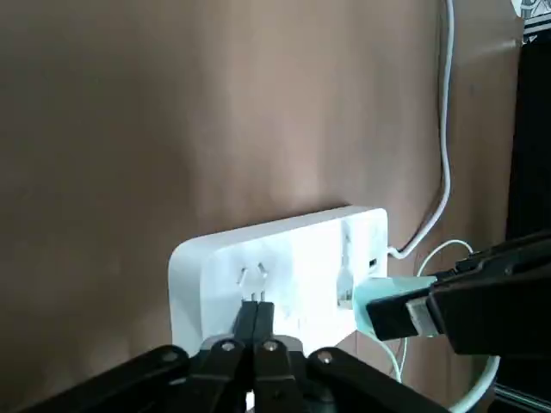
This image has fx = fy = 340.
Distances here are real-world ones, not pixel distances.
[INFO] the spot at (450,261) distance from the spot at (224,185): 0.495 metres.
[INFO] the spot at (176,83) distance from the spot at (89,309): 0.104 metres.
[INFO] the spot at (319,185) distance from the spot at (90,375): 0.177 metres.
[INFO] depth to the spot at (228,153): 0.180 metres.
